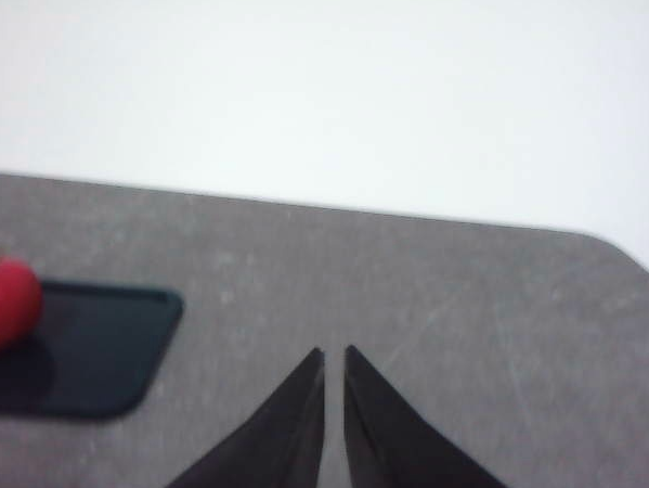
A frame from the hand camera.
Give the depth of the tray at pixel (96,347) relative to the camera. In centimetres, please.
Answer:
39
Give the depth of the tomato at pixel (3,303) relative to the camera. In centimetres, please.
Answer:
35
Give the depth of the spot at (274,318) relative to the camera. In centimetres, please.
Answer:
47
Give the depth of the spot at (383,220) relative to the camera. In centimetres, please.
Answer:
73
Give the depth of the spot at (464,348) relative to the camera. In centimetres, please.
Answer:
46
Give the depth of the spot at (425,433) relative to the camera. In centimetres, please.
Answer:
8
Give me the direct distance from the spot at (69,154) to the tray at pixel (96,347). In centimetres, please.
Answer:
42
